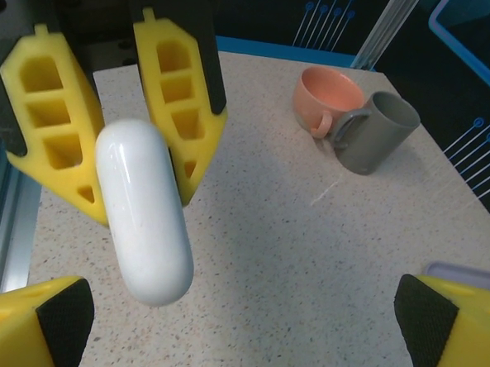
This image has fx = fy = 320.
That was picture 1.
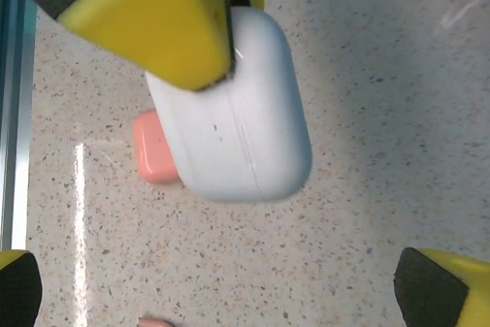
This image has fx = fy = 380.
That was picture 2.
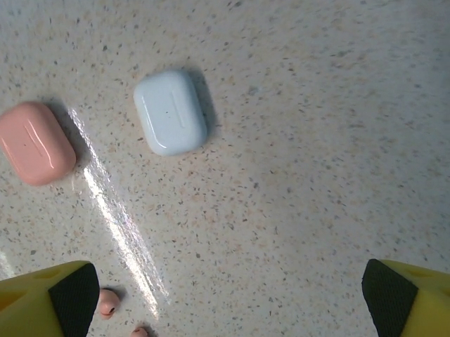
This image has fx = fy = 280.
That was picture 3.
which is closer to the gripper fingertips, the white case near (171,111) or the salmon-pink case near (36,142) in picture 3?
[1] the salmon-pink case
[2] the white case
[2] the white case
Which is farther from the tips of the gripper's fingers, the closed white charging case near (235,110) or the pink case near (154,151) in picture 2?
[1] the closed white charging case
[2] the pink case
[2] the pink case
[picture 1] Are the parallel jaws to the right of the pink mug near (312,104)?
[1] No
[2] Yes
[1] No
